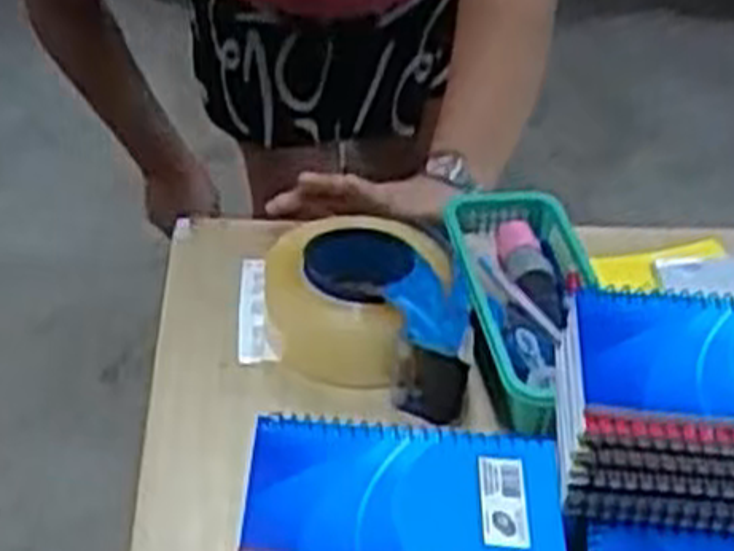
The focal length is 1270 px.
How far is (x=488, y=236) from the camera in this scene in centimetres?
100.3

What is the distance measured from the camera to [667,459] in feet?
1.638

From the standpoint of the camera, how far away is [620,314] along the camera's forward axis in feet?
1.800

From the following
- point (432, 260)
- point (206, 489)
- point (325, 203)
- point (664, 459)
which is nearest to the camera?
point (664, 459)

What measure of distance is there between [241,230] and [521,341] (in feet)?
0.940

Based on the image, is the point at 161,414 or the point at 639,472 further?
the point at 161,414

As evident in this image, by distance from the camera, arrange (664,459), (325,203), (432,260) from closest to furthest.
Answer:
(664,459) → (432,260) → (325,203)

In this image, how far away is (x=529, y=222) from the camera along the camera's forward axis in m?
0.989

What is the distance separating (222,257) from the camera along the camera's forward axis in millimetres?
1020

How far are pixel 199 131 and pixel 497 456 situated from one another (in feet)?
4.829

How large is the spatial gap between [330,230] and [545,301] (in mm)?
165

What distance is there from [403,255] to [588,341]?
38.2 centimetres

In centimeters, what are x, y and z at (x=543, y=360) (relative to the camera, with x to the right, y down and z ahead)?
(11.7, 5.6, 84.5)

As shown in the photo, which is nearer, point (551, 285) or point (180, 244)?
point (551, 285)

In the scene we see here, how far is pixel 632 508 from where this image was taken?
1.704ft

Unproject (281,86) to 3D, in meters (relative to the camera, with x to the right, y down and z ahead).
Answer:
(-0.123, -0.268, 1.819)

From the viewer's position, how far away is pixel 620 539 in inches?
20.45

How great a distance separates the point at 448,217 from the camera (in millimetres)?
1005

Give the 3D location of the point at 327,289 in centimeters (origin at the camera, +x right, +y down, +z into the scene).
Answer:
(-2.8, 0.9, 88.8)

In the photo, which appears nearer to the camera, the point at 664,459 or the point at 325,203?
the point at 664,459

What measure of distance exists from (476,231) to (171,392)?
30.4 centimetres

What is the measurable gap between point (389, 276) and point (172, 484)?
217 mm

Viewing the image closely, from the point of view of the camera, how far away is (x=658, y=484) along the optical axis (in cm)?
51.0
